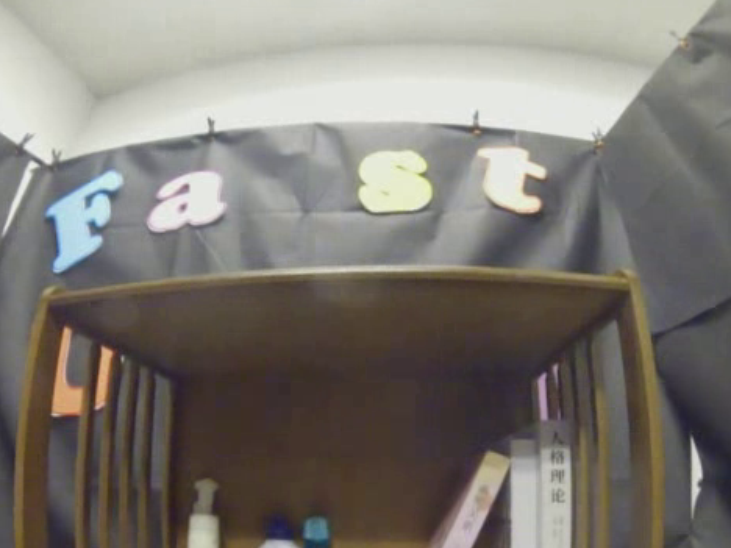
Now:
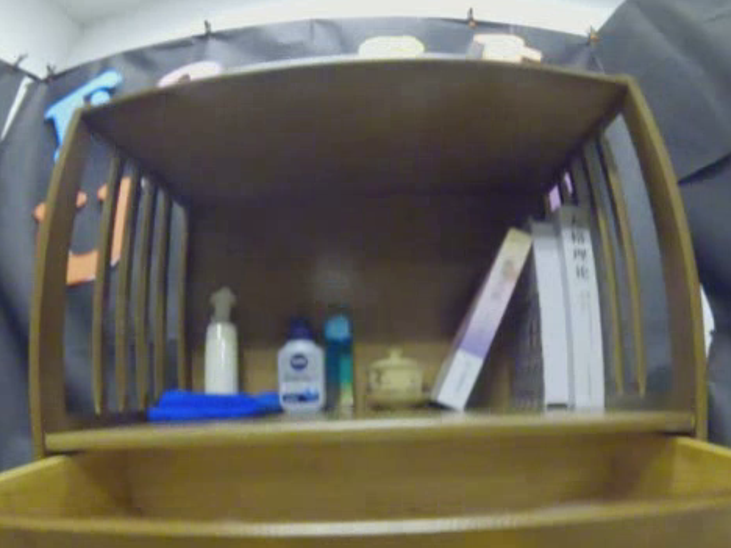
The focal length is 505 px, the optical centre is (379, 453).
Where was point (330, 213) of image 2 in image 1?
[314, 395]
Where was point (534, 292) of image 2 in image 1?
[508, 513]
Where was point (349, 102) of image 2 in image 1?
[326, 310]
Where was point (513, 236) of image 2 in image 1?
[490, 460]
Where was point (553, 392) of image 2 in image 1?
out of view
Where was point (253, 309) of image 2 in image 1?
[236, 496]
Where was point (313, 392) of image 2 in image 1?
out of view
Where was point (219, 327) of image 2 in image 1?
[201, 517]
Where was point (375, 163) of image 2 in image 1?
[358, 355]
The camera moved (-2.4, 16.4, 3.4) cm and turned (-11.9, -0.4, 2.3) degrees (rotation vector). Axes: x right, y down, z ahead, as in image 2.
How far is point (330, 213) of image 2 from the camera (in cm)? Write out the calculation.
In image 1: (314, 395)
Lens distortion: too large to triangulate
Depth ≈ 65.8 cm
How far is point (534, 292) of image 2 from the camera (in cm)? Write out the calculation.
In image 1: (508, 513)
Lens distortion: too large to triangulate
Depth ≈ 52.7 cm
